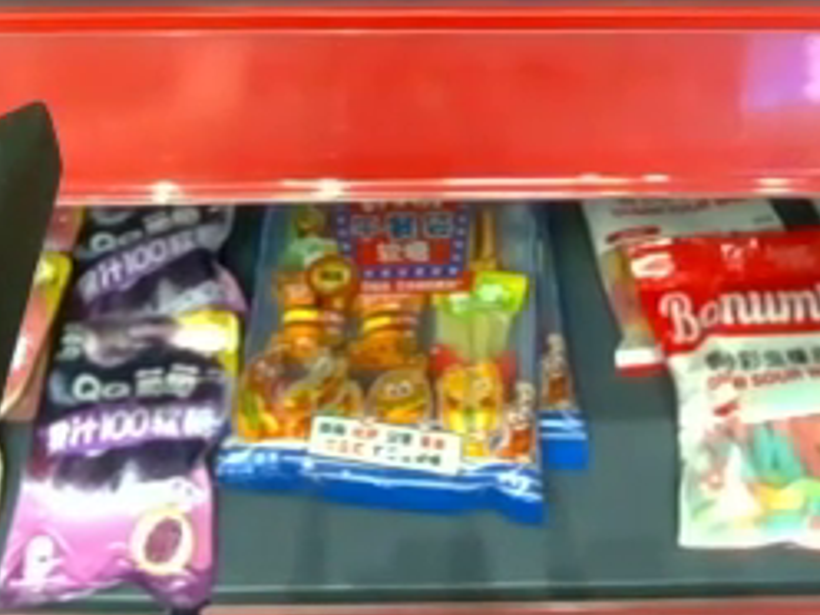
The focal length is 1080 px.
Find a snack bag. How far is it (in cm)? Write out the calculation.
Pixel: (745, 292)
Endpoints: (746, 237), (800, 544)
Apparent size = √((800 − 746)² + (544 − 237)²) = 312 px
Physical size ≈ 16.5 cm
Depth = focal length × physical size / apparent size = 1080 × 16.5 / 312 = 57.1 cm
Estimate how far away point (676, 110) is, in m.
0.212
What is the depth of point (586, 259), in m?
0.622
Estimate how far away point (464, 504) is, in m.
0.524
